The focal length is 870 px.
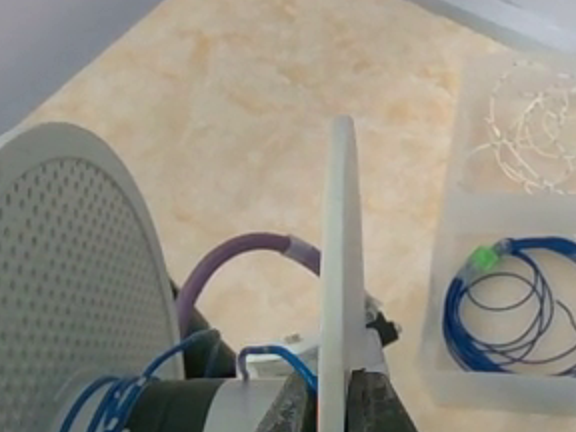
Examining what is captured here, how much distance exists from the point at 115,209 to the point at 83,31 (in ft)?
2.654

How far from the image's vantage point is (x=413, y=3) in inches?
33.69

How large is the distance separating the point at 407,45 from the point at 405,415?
73.7cm

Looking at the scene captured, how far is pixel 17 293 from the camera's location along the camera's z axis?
0.165m

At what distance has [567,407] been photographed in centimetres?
56.4

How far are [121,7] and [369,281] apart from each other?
0.492m

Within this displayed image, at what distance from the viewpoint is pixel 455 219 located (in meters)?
0.666

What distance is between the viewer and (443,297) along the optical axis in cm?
63.6

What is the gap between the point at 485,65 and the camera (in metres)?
0.757

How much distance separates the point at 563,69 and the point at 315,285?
0.917ft

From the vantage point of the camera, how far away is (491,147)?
711mm

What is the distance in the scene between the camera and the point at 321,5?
34.99 inches

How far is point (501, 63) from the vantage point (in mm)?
752

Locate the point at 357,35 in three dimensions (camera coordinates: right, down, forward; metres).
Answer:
(0.069, -0.175, 0.848)

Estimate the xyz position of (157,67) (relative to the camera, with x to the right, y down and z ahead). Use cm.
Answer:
(-13.0, -15.0, 90.5)

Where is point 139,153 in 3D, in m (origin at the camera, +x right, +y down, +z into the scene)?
(-0.138, -0.058, 0.839)

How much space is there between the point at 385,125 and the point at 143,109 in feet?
0.820

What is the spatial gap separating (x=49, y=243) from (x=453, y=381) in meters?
0.457
